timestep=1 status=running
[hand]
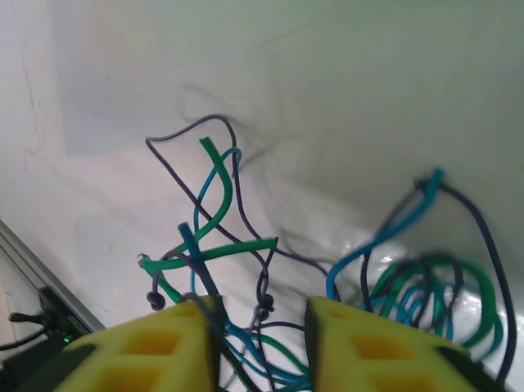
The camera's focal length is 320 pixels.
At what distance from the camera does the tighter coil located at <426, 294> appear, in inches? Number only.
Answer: 4.2
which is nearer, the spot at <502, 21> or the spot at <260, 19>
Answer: spot at <502, 21>
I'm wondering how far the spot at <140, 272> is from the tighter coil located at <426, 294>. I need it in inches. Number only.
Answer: 7.5
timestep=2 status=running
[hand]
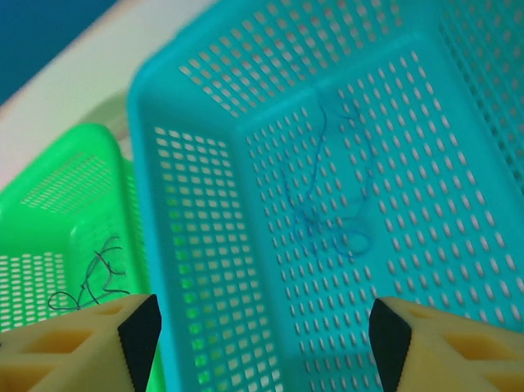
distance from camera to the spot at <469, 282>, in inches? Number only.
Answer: 8.4
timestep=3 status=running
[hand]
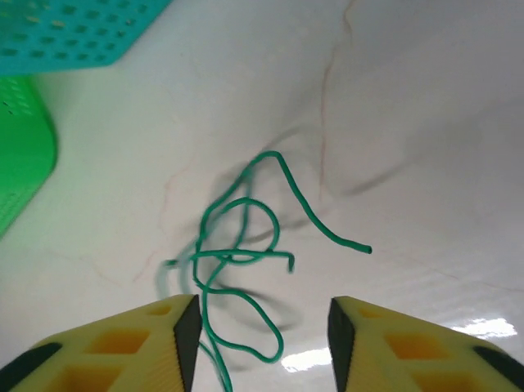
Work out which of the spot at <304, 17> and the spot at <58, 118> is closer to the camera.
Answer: spot at <304, 17>
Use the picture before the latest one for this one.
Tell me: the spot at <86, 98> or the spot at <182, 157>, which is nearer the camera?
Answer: spot at <182, 157>
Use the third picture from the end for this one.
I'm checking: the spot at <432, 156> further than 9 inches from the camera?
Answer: No.
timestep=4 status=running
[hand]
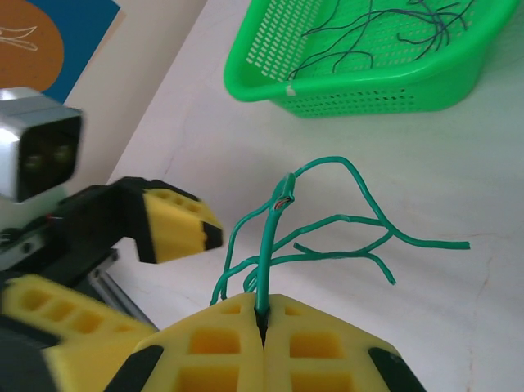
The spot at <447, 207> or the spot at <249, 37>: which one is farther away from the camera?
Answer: spot at <249, 37>
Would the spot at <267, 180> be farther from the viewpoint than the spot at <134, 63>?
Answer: No.
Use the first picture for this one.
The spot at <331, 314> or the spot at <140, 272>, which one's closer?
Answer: spot at <331, 314>
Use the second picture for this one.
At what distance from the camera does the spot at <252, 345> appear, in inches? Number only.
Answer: 9.9
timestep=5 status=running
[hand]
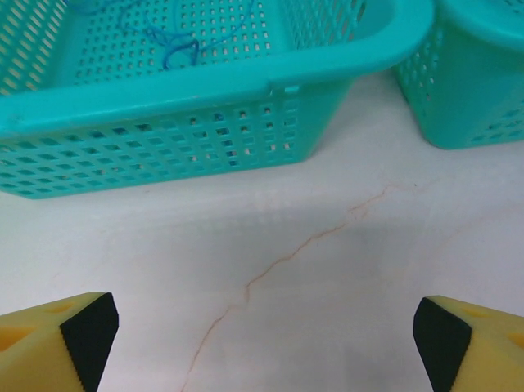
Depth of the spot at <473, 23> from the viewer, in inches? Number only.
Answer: 4.1
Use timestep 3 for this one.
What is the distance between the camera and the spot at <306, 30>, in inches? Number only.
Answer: 6.1
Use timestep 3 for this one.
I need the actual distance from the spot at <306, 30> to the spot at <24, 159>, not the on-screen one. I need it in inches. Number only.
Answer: 8.5
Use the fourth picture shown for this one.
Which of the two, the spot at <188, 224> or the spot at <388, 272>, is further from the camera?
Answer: spot at <388, 272>
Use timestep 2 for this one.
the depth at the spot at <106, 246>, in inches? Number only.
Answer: 16.2
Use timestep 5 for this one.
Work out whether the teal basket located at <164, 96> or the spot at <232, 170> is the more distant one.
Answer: spot at <232, 170>
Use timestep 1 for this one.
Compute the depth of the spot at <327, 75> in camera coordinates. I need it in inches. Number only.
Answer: 4.4
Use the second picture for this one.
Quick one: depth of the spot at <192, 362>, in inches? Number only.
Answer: 8.4
